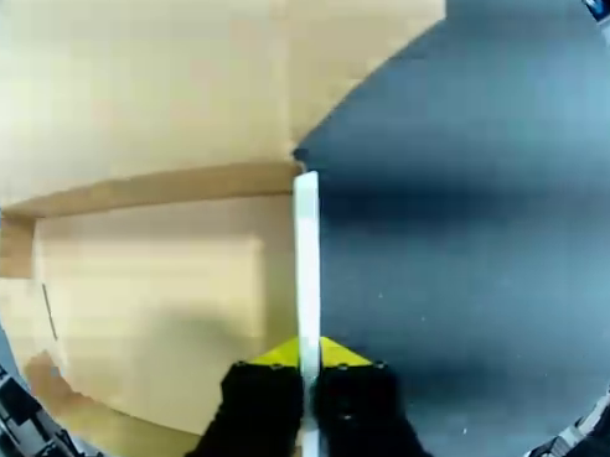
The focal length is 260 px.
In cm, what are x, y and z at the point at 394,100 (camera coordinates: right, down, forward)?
(4.1, -5.9, 10.4)

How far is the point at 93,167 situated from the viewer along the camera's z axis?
0.110 metres

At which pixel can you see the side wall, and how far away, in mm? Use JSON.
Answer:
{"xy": [308, 256], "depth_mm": 74}

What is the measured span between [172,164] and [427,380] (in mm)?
166

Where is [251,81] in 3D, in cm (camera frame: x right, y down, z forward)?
(-2.5, -6.9, 10.6)

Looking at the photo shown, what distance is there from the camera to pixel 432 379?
107 millimetres

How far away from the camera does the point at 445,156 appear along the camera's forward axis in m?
0.104

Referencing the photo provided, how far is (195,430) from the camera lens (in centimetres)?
11.1

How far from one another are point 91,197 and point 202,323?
0.097m

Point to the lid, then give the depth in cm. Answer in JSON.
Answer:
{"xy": [141, 45], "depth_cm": 10.7}

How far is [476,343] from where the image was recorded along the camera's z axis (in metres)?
0.106

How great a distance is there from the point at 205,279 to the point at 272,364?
0.171 feet

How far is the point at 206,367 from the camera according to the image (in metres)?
0.109

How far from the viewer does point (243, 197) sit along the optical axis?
10.7cm

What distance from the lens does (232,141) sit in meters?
0.107

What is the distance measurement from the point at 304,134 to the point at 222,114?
0.039m
